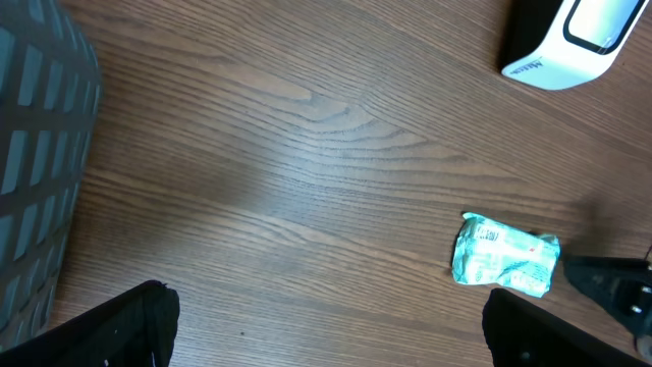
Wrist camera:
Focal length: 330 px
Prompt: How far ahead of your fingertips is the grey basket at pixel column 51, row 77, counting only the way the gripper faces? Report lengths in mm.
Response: 86 mm.

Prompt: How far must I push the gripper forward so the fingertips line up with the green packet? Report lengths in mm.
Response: 223 mm.

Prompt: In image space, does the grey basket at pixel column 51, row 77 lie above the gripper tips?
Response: Yes.

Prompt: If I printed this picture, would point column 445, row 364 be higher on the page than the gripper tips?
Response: No.

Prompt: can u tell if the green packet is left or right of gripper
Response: Right.

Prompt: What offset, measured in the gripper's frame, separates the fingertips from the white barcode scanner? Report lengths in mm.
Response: Right: 221 mm, up: 64 mm, forward: 259 mm.

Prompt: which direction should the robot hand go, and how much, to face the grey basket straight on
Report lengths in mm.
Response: Left: 126 mm, up: 50 mm.

